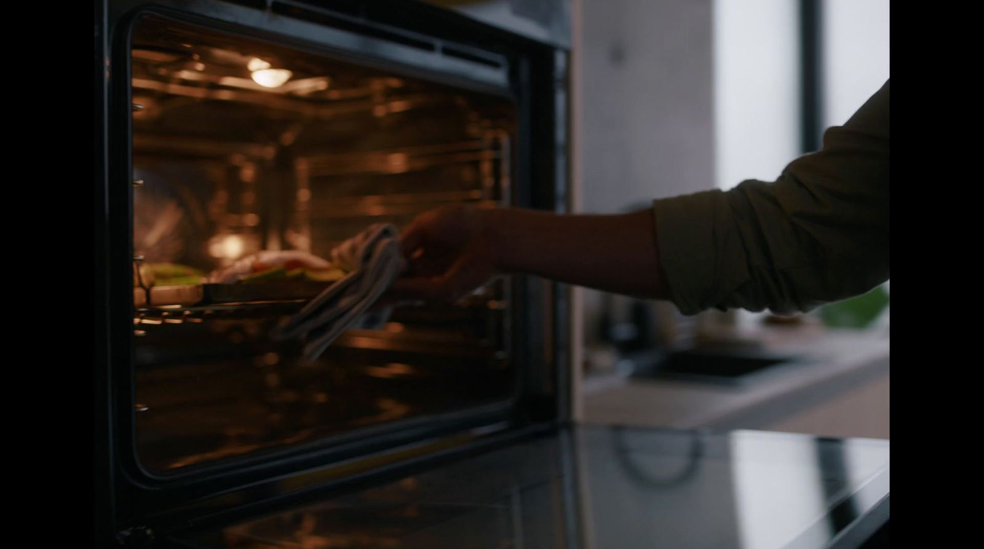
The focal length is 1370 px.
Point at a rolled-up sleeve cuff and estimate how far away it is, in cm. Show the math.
Position in the image: (697, 250)
Endpoints: (688, 195), (706, 309)
Apparent span = √((706 − 688)² + (309 − 195)²) = 115 px
Actual span ≈ 12.2 cm
Depth = focal length × actual span ÷ apparent span = 1370 × 12.2 ÷ 115 = 145.3 cm
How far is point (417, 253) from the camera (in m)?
1.62
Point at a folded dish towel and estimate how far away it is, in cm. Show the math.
Position in the image: (349, 290)
Endpoints: (304, 355), (398, 231)
Apparent span = √((398 − 304)² + (355 − 231)²) = 156 px
Actual span ≈ 16.5 cm
Depth = focal length × actual span ÷ apparent span = 1370 × 16.5 ÷ 156 = 144.9 cm
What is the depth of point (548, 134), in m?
1.79
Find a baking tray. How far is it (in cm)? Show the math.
Position in the image: (229, 292)
Endpoints: (133, 296), (334, 283)
Apparent span = √((334 − 133)² + (296 − 283)²) = 201 px
Actual span ≈ 20.7 cm
Depth = focal length × actual span ÷ apparent span = 1370 × 20.7 ÷ 201 = 141.1 cm
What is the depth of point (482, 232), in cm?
153.7
